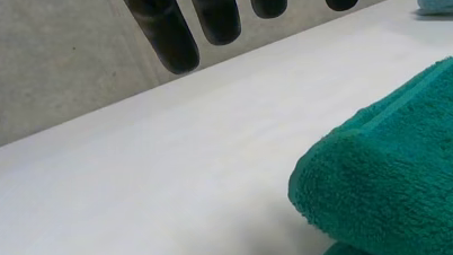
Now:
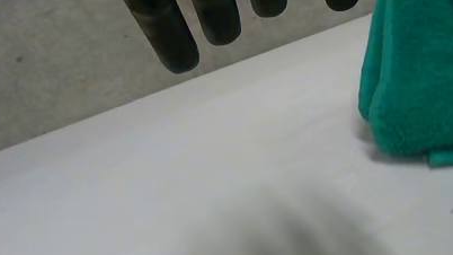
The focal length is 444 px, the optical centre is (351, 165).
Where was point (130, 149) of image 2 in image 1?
[76, 165]
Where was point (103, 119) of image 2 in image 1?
[52, 133]
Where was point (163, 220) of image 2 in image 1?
[102, 238]
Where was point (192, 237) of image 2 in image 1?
out of view
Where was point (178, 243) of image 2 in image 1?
out of view
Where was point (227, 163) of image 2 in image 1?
[171, 177]
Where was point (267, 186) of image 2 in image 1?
[208, 200]
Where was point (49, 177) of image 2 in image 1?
out of view
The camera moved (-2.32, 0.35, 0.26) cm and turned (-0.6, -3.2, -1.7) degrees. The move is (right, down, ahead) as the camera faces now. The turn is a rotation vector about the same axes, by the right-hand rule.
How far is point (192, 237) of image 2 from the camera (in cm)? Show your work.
Match in image 1: out of view, so can't triangulate
Depth by eye ≈ 26.8 cm
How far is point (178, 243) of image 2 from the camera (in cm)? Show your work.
Match in image 1: out of view, so can't triangulate
Depth by eye ≈ 26.5 cm
